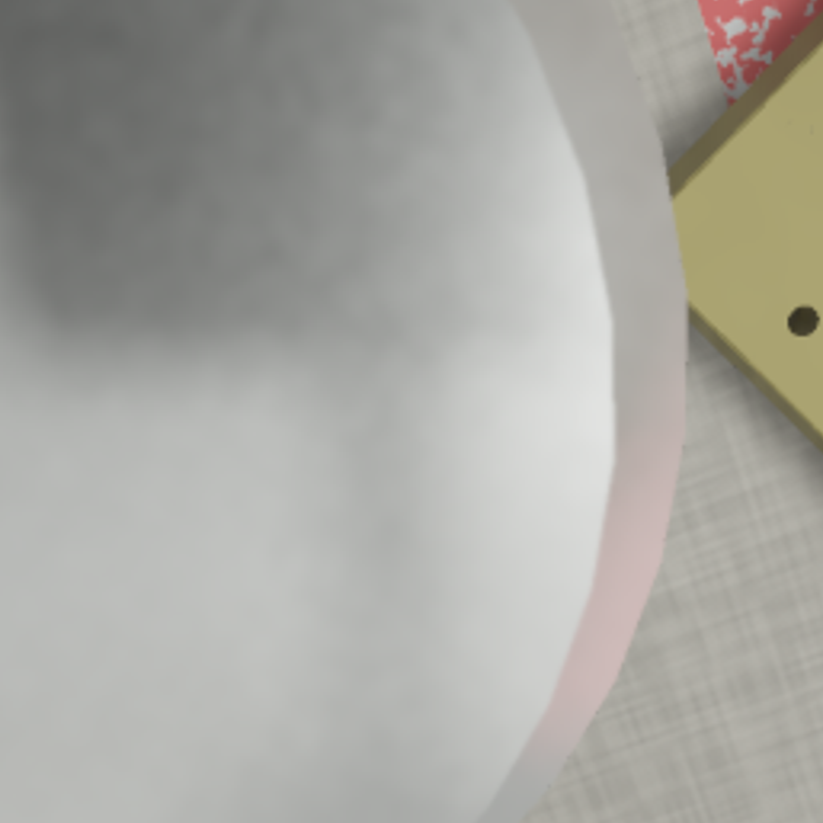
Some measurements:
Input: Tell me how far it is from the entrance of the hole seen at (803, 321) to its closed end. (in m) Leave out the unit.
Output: 0.007
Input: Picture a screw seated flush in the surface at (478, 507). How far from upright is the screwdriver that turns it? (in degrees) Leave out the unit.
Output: 0
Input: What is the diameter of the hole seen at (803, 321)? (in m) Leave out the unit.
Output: 0.005
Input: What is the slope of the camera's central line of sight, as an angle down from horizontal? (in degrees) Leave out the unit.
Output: 75
